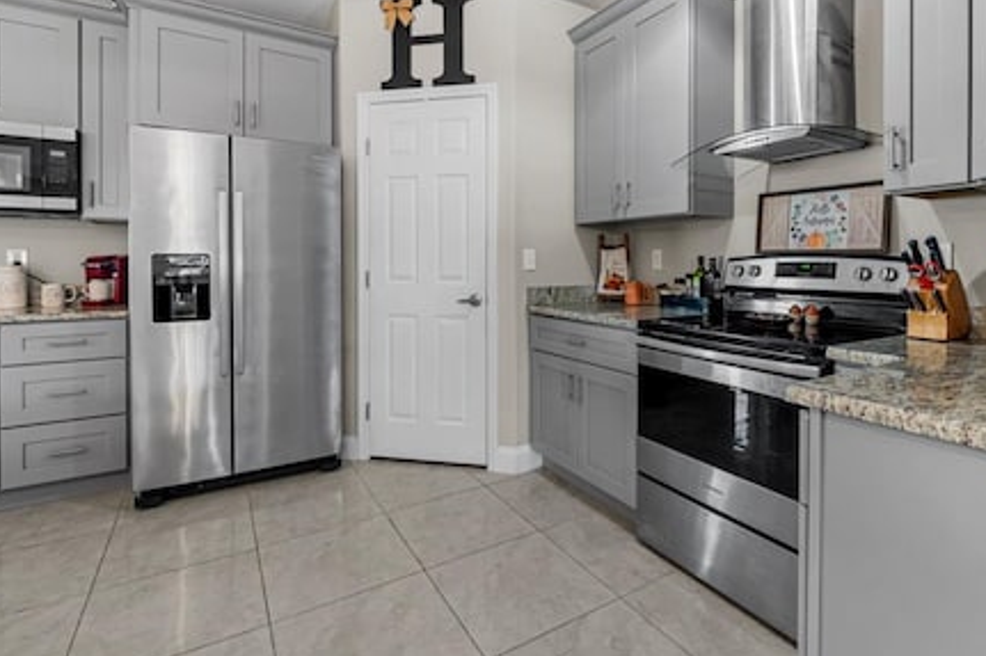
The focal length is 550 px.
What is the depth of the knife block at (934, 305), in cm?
171.0
